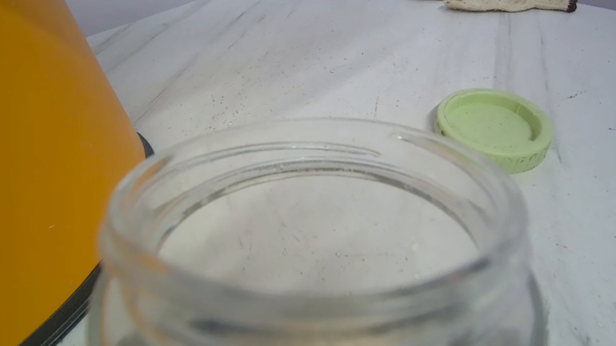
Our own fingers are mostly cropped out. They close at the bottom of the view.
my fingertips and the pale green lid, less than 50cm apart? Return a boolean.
true
